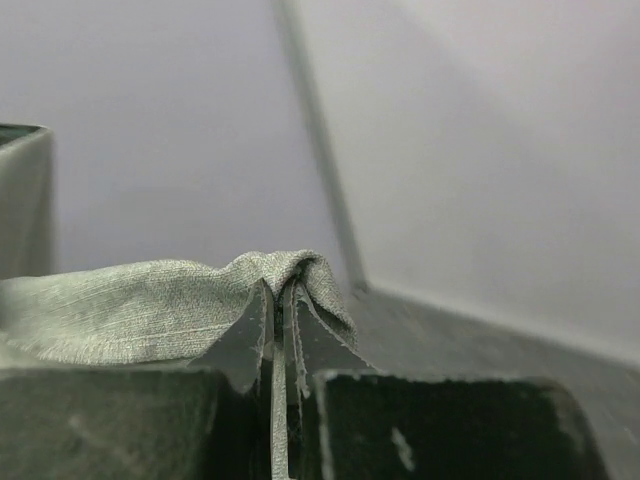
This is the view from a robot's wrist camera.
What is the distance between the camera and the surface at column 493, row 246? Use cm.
74.8
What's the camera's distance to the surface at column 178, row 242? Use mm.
821
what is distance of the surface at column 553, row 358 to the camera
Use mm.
668
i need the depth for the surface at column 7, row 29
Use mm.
614
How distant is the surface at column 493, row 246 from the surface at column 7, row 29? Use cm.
84.0
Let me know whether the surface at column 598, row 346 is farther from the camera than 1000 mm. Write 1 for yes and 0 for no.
0
